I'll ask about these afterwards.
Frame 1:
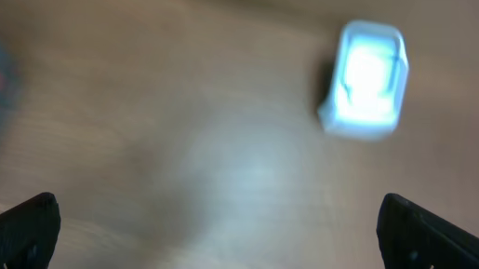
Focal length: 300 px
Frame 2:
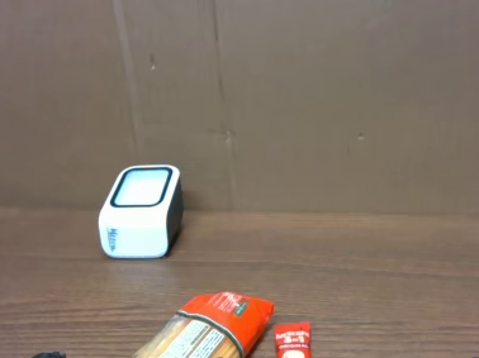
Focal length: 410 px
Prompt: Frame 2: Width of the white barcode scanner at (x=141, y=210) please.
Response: Maybe 10.7 cm.

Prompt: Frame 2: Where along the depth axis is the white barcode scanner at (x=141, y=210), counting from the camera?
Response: 51.6 cm, roughly.

